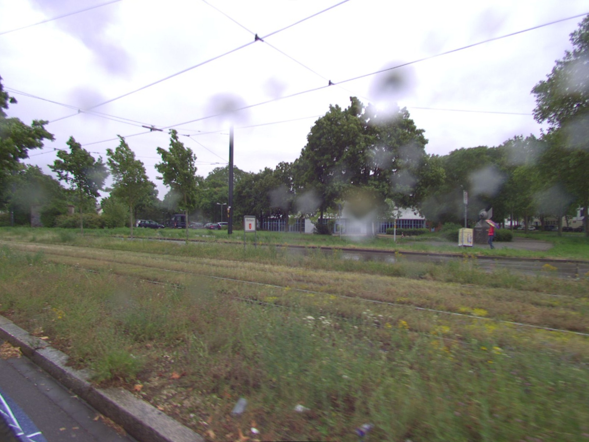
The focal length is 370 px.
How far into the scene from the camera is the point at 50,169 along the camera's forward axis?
84.1ft

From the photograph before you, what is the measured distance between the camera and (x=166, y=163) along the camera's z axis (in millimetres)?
19931

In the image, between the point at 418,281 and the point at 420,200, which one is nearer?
the point at 418,281

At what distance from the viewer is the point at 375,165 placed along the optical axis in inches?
1305

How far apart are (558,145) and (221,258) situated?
2905 cm

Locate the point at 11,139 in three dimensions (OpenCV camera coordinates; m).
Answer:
(-7.47, -2.09, 9.71)

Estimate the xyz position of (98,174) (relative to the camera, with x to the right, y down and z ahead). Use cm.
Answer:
(-1387, -321, 2597)

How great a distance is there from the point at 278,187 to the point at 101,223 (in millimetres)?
22580

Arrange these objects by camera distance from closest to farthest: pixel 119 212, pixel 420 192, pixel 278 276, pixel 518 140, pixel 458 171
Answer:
1. pixel 278 276
2. pixel 420 192
3. pixel 119 212
4. pixel 458 171
5. pixel 518 140

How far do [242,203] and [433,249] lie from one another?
44.4m

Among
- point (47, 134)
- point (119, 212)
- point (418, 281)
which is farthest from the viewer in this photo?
point (119, 212)

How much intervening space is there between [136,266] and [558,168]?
3186cm

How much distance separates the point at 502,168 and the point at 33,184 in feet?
252

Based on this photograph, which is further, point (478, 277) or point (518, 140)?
point (518, 140)

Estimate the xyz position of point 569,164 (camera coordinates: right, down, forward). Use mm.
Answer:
(22124, -4409, 29432)

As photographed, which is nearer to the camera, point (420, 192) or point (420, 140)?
point (420, 140)

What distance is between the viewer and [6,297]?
6.06 m

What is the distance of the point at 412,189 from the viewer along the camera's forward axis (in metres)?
28.7

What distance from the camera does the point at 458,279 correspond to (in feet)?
31.5

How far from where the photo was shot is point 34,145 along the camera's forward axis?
10.3 meters

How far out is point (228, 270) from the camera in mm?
11042

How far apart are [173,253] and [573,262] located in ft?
54.7

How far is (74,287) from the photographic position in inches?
284
